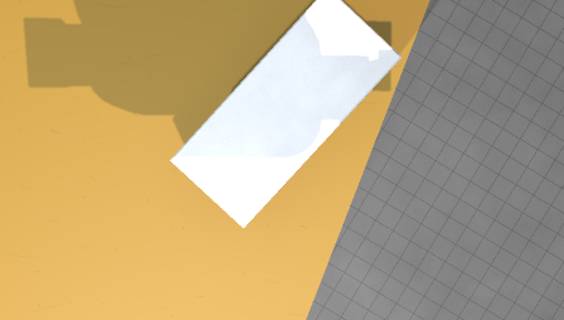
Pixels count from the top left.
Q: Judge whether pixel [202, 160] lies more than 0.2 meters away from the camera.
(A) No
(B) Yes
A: (B)
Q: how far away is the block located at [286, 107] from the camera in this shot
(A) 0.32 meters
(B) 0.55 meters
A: (A)
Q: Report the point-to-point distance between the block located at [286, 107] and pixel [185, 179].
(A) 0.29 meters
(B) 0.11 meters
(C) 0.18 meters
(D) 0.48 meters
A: (B)
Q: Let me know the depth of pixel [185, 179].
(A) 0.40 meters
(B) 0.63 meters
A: (A)
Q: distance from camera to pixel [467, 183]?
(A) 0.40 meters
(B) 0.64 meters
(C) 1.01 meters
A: (A)
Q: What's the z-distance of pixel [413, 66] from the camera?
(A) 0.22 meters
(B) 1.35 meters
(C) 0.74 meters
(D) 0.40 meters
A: (D)
